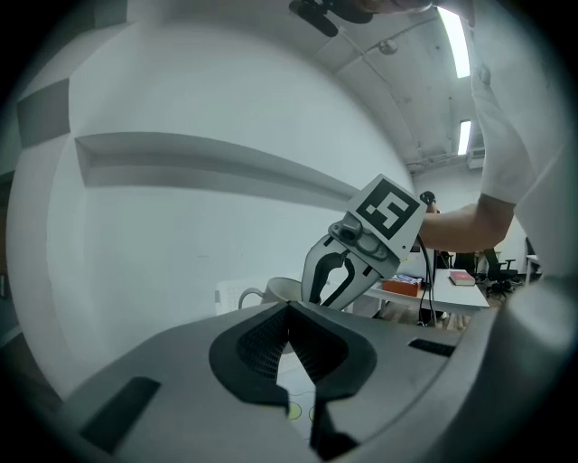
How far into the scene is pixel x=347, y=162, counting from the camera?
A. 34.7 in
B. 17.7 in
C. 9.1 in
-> A
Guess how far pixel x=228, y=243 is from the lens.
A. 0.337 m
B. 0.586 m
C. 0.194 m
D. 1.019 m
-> B
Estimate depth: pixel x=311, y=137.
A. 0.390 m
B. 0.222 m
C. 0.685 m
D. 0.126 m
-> C
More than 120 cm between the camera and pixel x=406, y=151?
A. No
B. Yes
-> B
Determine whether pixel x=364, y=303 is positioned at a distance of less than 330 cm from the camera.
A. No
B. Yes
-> B
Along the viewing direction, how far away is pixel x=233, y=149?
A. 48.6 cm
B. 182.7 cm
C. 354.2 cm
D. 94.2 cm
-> A
